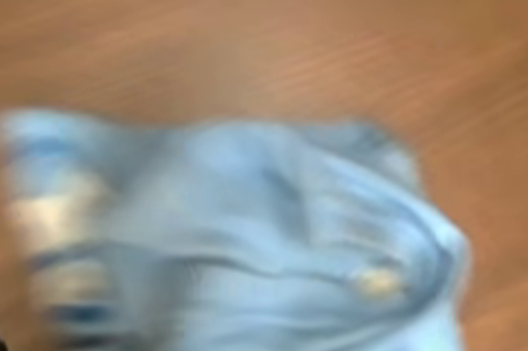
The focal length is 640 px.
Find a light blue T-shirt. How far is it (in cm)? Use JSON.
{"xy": [246, 257], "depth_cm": 26.7}
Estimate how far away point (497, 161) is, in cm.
34.7
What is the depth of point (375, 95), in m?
0.339
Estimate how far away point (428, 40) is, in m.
0.347
